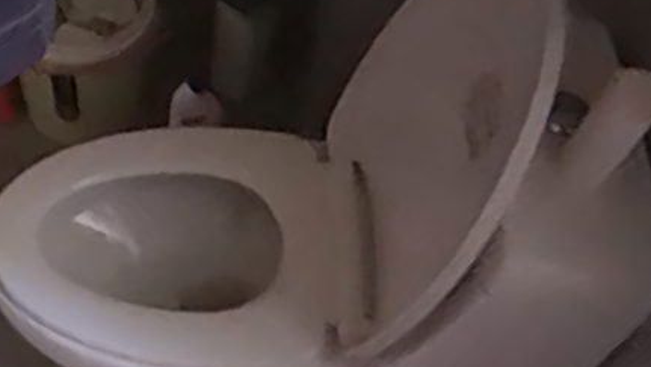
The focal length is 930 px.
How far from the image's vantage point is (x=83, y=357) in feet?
3.433

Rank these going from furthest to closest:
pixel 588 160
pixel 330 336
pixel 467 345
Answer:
pixel 330 336, pixel 467 345, pixel 588 160

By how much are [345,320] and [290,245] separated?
126mm

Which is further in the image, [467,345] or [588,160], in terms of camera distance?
[467,345]

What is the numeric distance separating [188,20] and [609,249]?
872 mm

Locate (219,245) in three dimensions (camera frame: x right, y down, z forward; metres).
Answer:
(-0.134, 0.078, 1.169)

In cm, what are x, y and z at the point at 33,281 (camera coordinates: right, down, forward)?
(-33.8, 11.5, 105.1)

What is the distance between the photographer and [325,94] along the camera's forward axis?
5.689 feet

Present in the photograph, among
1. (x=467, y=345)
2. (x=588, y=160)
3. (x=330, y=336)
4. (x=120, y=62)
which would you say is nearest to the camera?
(x=588, y=160)

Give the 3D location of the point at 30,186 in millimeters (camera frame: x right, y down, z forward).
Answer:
(-357, 5, 1094)

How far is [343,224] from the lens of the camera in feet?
3.797

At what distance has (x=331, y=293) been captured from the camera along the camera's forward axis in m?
1.120

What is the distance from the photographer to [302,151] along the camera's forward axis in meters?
1.196

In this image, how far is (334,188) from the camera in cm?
117.2

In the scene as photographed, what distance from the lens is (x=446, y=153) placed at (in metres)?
1.431

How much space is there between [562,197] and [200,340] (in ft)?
1.455

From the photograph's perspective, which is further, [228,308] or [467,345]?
[228,308]

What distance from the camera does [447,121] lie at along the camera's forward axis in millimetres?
1398

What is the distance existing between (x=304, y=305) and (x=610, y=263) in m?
0.393

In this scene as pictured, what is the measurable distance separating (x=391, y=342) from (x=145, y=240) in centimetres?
33.2

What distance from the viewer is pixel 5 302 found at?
1060mm

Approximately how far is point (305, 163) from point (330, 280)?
0.506 ft

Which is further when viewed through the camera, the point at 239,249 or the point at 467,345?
the point at 239,249
